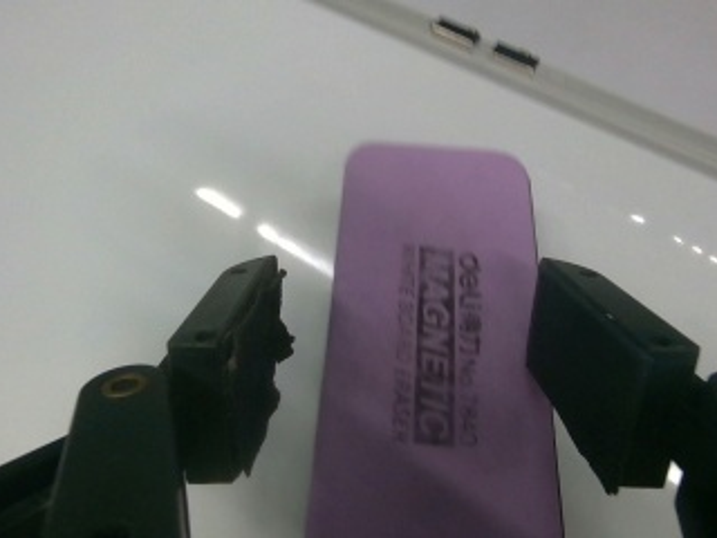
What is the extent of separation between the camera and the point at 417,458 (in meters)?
0.09

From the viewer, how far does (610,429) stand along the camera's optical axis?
0.236ft

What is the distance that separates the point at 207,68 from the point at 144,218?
0.07 metres

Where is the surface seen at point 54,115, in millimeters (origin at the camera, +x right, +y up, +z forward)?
(-108, 55, 172)

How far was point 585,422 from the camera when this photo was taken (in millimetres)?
78

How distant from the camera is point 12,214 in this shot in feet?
0.51

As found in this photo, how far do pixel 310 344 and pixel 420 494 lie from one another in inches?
2.27

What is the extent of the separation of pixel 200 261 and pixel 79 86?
0.295ft

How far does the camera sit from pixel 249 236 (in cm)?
15.3

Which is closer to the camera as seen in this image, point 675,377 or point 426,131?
point 675,377

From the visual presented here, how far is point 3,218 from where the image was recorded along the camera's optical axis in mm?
153

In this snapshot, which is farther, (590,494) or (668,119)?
(668,119)

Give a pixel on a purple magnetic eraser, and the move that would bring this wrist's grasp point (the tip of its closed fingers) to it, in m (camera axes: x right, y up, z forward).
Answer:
(431, 370), offset (0.006, -0.014, -0.013)

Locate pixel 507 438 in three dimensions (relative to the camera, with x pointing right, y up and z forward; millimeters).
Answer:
(29, -33, 94)

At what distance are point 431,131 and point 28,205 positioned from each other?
13.6 cm

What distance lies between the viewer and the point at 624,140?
6.83 inches

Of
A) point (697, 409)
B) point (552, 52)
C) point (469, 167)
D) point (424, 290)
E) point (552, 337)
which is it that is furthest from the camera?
point (552, 52)

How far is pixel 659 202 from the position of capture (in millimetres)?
163

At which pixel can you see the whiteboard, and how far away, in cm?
(52,169), 16.2 cm
